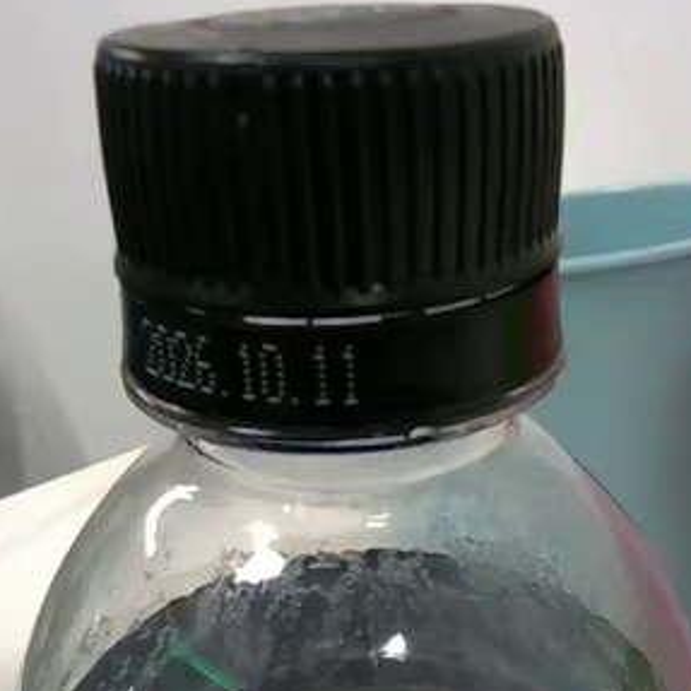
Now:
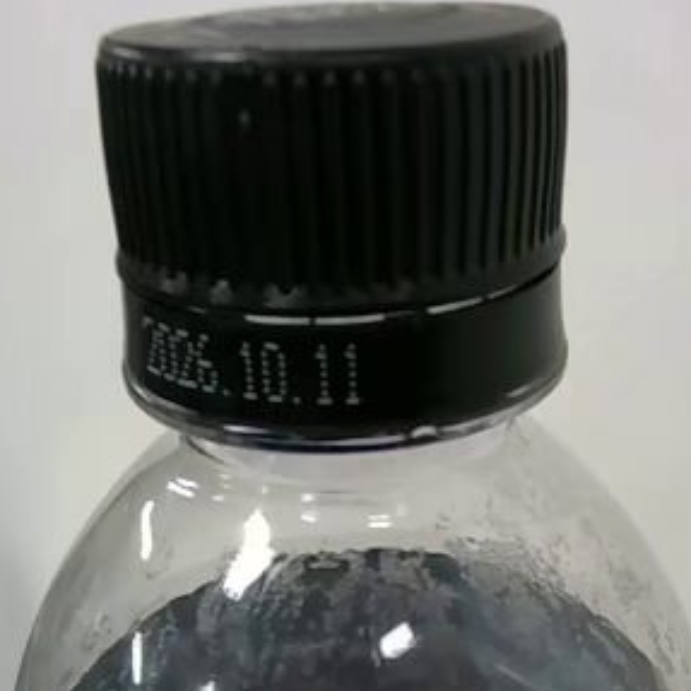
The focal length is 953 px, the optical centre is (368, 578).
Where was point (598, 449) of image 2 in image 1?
out of view
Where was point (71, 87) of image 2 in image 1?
out of view
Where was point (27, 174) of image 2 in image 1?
out of view
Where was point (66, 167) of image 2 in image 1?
out of view
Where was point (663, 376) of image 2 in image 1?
out of view
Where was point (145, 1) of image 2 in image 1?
out of view
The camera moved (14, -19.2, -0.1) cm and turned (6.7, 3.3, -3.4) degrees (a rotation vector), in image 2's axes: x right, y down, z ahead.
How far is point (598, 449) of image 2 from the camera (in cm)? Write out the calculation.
In image 1: out of view, so can't triangulate
Depth by eye ≈ 37.5 cm
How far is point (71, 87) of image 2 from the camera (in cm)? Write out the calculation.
In image 1: out of view, so can't triangulate
Depth by eye ≈ 60.4 cm
